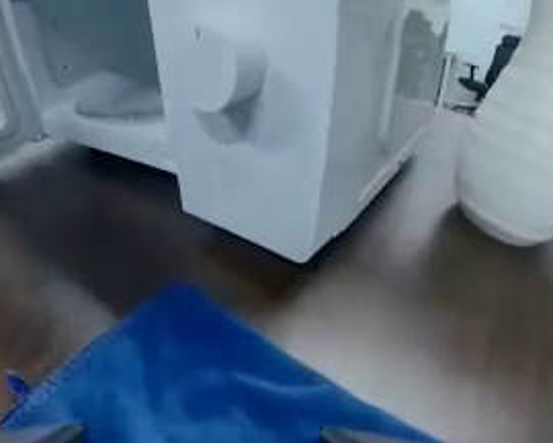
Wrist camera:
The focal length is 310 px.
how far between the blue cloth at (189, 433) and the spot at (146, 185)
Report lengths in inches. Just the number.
8.7
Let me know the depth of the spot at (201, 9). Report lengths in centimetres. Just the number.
12.5
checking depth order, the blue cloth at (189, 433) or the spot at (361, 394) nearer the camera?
blue cloth at (189, 433)
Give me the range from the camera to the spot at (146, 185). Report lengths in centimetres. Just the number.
25.9
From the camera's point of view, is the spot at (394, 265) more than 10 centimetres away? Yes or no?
yes
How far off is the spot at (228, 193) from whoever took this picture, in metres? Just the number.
0.173
